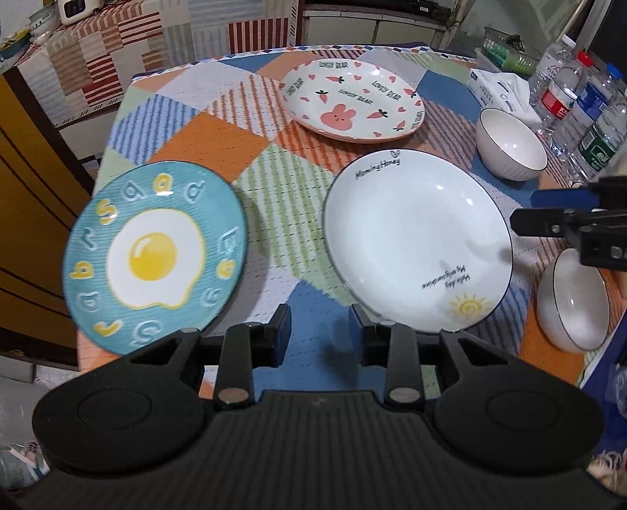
How much more remote from the camera is the point at (248, 126) than the point at (169, 227)?
(A) 0.085 m
(B) 0.365 m
(C) 0.176 m
(D) 0.041 m
A
The point at (95, 106) from the point at (367, 373), distance?
(A) 2.830 m
(B) 1.509 m
B
From where this photo was taken, how far away is the point at (237, 183)?
(A) 0.312 m
(B) 0.462 m
A
Can you tell me which is farther away, the point at (367, 373) or the point at (95, 106)?
(A) the point at (95, 106)
(B) the point at (367, 373)
A
How far away from the viewer does the point at (253, 48) sit?
(A) 2.716 m
(B) 1.686 m
(C) 1.047 m
C
